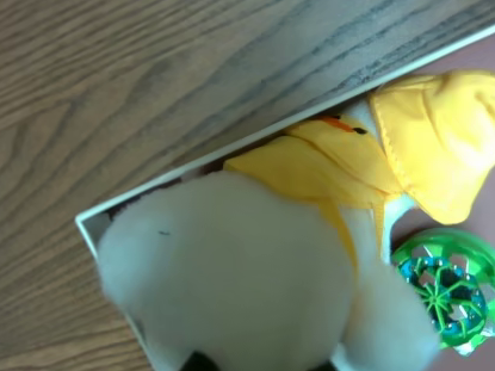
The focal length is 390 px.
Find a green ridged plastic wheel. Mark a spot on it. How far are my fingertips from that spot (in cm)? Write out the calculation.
Where the fingertips would meet: at (259, 352), depth ≈ 9.5 cm
Green ridged plastic wheel: at (456, 271), depth ≈ 16.4 cm
Ahead = object depth - fingertip depth = 16.4 - 9.5 = 6.9 cm
Right of the fingertips ≈ 8.3 cm
Down from the fingertips ≈ -1.0 cm
Distance = sqrt(ahead^2 + right^2 + down^2) = sqrt(6.9^2 + 8.3^2 + (-1.0)^2) = 10.8 cm
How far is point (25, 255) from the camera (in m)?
0.221
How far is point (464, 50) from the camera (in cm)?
16.9
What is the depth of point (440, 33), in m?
0.171
